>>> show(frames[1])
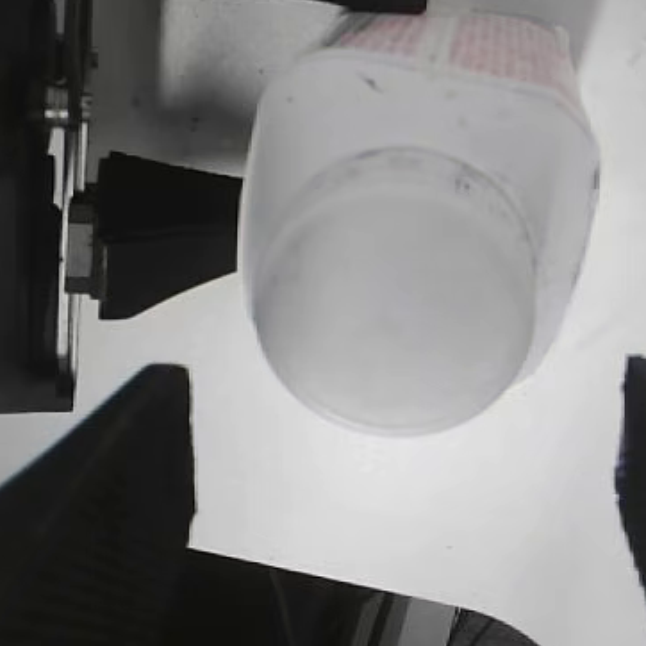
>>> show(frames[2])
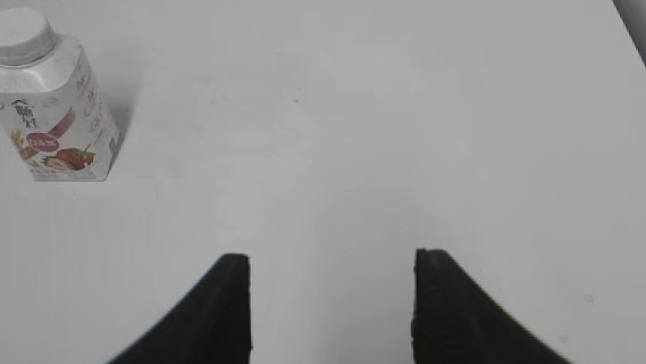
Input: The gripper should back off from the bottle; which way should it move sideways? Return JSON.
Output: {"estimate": "right"}
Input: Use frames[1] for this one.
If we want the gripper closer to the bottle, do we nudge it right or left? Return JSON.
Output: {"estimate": "right"}
